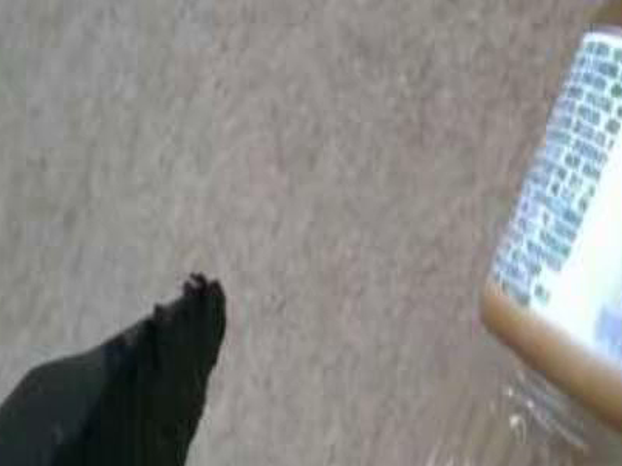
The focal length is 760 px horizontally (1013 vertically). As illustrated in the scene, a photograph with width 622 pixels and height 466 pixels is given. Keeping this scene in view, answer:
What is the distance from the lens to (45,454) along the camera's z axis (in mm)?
87

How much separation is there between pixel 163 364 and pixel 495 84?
0.436ft

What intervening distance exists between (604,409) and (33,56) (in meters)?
0.286

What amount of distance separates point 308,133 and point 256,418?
0.071m

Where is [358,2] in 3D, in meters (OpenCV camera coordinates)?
(0.016, -0.055, 0.247)

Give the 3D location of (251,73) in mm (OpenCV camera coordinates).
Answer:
(-19, -41, 272)

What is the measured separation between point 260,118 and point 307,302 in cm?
5.3

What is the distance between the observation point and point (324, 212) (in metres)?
0.244

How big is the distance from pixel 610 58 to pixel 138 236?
19.6 cm

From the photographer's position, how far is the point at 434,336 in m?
0.212

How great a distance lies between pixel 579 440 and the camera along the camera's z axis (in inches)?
5.43

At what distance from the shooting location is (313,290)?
24.2 centimetres

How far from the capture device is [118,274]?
300mm

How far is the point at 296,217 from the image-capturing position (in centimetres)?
25.1

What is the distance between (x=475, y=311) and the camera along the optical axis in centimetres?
20.5

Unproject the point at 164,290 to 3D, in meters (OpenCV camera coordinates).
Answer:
(-0.050, 0.016, 0.283)

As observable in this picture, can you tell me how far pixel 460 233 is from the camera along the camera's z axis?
21.2cm

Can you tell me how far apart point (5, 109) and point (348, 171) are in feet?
0.606
